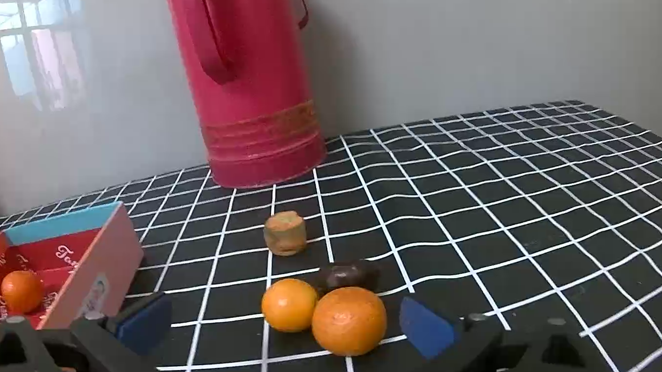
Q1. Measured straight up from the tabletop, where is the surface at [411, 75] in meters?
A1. It's 0.07 m up.

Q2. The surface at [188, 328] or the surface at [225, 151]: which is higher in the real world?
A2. It's the surface at [225, 151].

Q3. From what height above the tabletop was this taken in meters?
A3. The camera is at 0.16 m.

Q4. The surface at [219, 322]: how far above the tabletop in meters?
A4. It's 0.00 m up.

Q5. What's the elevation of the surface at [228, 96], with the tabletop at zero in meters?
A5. It's 0.10 m up.

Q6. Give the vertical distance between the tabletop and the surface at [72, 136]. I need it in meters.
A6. Its height is 0.10 m.

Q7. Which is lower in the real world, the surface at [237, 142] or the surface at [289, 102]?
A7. It's the surface at [237, 142].

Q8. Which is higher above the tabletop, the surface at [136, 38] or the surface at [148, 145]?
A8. The surface at [136, 38] is higher.

